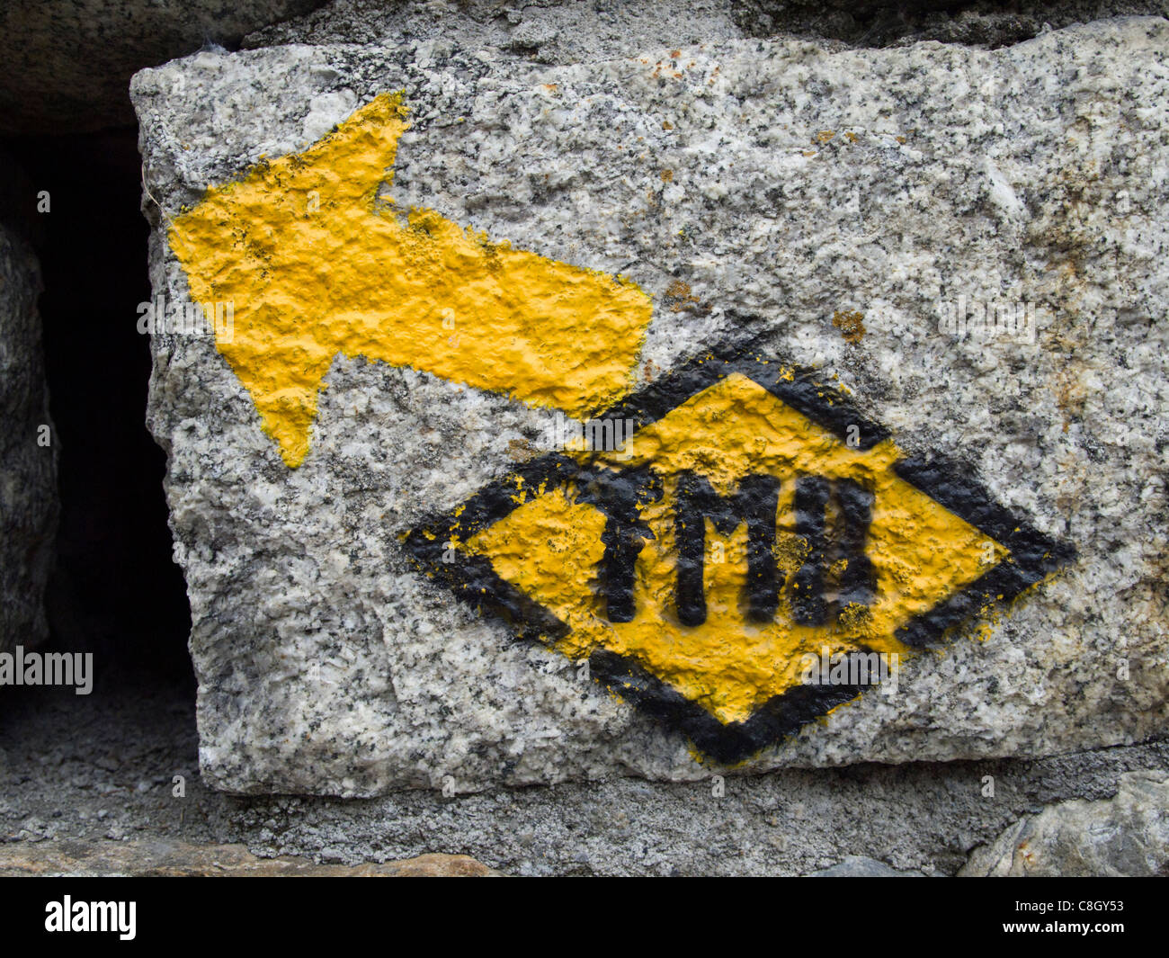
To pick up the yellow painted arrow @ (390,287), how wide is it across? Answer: 14.6 centimetres
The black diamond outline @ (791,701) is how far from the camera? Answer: 35.3 centimetres
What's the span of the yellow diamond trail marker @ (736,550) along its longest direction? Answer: 20.0 centimetres
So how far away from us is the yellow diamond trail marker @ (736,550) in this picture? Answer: 35.2 centimetres
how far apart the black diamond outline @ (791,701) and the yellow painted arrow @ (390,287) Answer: 17.5 centimetres
